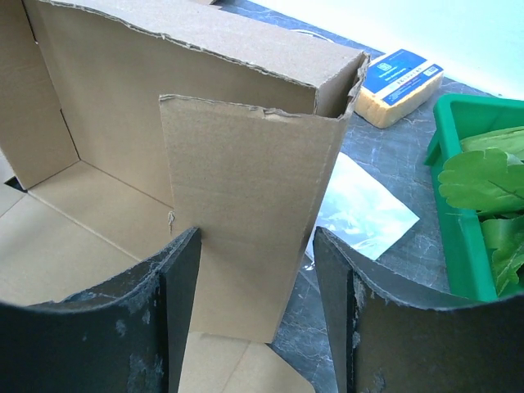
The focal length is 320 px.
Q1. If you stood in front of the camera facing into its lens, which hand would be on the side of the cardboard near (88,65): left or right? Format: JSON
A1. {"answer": "right"}

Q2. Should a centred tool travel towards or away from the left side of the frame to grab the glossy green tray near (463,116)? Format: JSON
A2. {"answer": "away from"}

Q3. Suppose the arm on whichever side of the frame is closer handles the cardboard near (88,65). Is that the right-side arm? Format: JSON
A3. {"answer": "no"}

